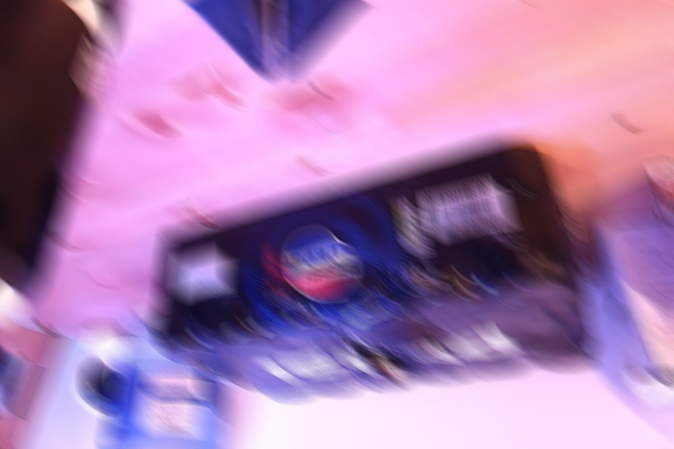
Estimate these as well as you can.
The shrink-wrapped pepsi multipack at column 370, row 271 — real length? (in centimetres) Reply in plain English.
It comes to about 38.4 centimetres.

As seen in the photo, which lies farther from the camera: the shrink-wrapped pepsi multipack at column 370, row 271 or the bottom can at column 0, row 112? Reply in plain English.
My answer is the shrink-wrapped pepsi multipack.

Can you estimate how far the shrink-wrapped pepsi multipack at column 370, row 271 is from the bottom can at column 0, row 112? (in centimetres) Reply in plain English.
They're about 33.8 centimetres apart.

